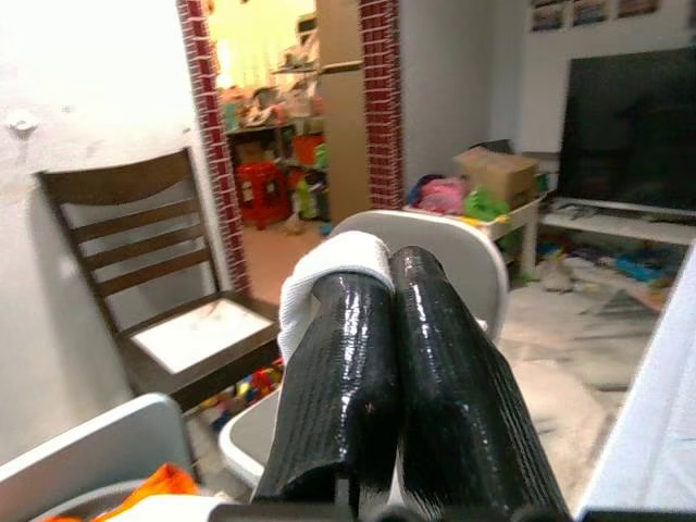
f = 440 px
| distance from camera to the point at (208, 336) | 43.2 inches |
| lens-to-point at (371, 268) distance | 3.2 inches |
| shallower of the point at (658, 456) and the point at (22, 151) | the point at (658, 456) |
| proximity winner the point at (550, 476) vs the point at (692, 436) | the point at (550, 476) |
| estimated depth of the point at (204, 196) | 53.2 inches |
